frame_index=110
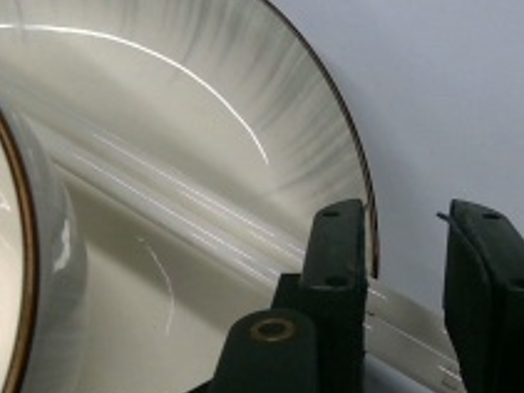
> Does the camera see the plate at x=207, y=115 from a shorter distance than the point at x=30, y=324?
No
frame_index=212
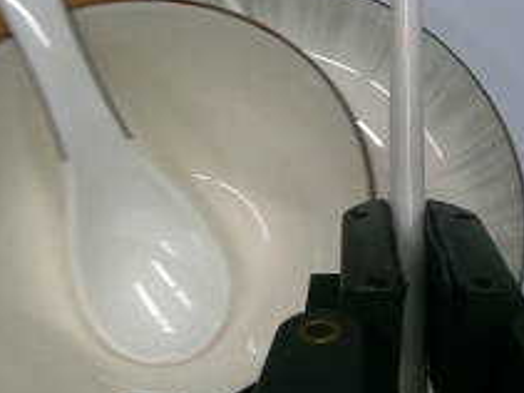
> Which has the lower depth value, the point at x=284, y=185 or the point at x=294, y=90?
point at x=294, y=90
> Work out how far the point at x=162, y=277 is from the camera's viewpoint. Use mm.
171
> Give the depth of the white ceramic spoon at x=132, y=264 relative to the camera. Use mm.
169
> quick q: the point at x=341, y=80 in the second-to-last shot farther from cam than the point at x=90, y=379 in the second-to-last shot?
Yes
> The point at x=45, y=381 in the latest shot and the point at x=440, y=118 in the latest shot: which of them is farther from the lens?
point at x=440, y=118 in the latest shot
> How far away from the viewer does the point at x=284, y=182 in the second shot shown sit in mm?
179
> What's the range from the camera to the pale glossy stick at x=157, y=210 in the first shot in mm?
151
